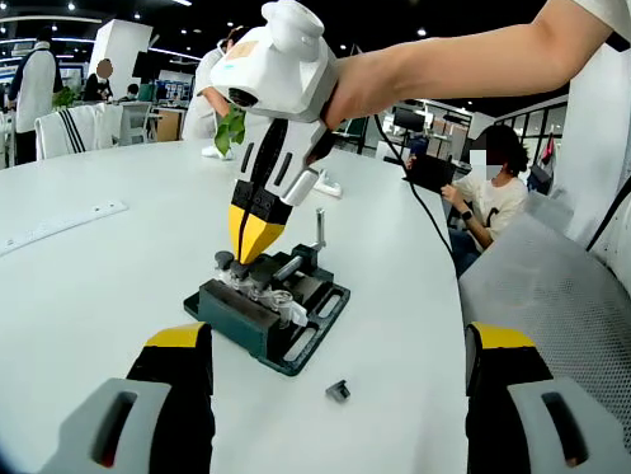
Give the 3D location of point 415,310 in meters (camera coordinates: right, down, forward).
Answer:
(0.129, 0.098, 0.323)

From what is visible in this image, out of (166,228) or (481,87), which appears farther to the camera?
(166,228)

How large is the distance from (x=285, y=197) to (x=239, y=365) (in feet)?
0.487

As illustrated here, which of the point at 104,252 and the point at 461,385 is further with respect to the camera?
the point at 104,252

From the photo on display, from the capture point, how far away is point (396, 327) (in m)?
0.290

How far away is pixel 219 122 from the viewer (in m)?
1.371

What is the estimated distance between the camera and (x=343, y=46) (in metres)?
4.323

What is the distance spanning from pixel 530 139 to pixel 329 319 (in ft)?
16.203

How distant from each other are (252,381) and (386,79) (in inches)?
10.71

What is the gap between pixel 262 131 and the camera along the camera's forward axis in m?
0.211

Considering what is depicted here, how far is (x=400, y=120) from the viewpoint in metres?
3.727

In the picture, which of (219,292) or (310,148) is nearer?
(310,148)

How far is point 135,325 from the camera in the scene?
0.206 meters

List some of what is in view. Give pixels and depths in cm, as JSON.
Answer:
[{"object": "small plug", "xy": [338, 390], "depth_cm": 18.9}]

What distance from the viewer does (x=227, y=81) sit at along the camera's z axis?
0.147 m

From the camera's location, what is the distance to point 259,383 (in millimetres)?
195

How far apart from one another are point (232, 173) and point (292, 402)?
2.229ft

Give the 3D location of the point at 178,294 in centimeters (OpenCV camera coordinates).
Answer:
(-15.3, 6.6, 26.6)
